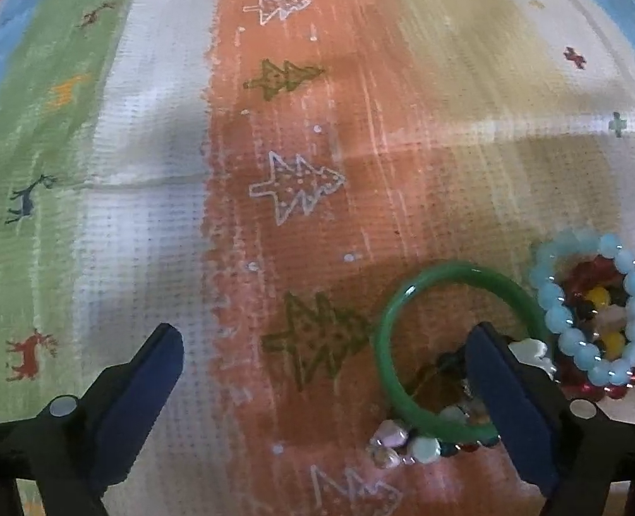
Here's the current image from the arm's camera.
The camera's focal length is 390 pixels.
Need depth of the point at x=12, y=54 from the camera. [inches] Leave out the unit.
8.4

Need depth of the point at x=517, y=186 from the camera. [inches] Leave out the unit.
6.5

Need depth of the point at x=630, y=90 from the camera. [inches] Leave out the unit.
7.1

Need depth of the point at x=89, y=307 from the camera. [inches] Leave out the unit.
5.8

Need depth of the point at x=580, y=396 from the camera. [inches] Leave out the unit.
5.3

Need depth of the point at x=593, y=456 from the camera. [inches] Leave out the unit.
2.1

